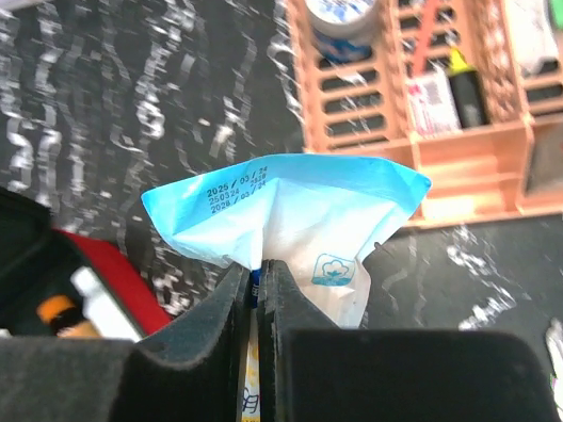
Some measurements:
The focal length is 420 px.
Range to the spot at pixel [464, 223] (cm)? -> Roughly 38.5 centimeters.
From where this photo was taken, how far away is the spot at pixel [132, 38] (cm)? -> Roughly 48.1 centimeters.
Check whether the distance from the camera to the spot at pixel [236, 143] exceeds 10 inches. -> Yep.
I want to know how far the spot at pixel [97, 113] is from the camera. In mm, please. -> Roughly 477 millimeters.
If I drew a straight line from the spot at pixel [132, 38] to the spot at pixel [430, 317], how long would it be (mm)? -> Roughly 436 millimeters.
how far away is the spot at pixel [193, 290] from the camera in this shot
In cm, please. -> Roughly 42.8 centimeters.
